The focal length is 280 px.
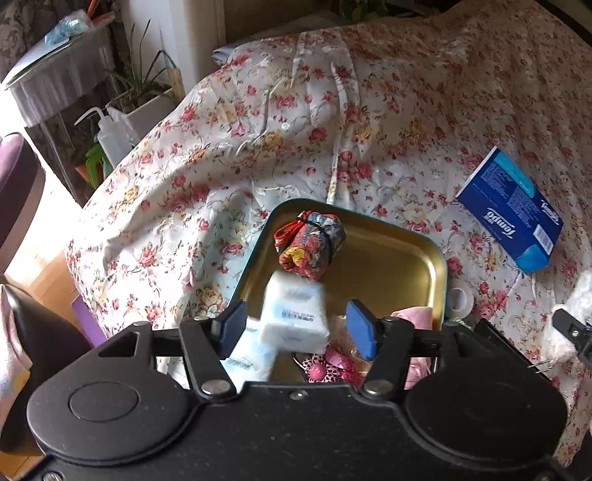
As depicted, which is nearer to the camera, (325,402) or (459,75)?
(325,402)

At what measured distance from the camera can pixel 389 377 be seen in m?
0.063

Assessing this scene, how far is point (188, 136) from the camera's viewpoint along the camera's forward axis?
1.118 ft

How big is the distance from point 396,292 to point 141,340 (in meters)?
0.261

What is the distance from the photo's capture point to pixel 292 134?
1.058 ft

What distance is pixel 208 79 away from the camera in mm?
326

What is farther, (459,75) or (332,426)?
(459,75)

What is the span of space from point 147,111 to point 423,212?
52.5cm

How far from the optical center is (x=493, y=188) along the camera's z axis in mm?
278

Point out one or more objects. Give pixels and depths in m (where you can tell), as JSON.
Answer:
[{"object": "gold-lined tin", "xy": [407, 259], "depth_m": 0.300}, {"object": "tape roll", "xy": [461, 298], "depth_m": 0.269}, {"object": "tissue box", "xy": [514, 211], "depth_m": 0.265}, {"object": "bundled floral cloth", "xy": [311, 244], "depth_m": 0.248}, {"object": "planter", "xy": [148, 107], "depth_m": 0.443}, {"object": "small table", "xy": [56, 85]}]

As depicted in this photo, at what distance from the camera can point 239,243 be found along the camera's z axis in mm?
303

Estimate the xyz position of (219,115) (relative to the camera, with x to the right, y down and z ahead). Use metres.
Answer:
(-0.108, -0.171, 0.335)

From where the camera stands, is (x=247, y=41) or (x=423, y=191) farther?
(x=247, y=41)

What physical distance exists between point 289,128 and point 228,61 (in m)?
0.153

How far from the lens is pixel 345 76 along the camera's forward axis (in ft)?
1.053

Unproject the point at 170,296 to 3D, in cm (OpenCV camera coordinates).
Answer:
(-13.1, 5.6, 25.4)

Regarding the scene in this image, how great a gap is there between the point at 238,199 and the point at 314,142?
0.398 feet

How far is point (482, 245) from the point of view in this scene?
311 millimetres
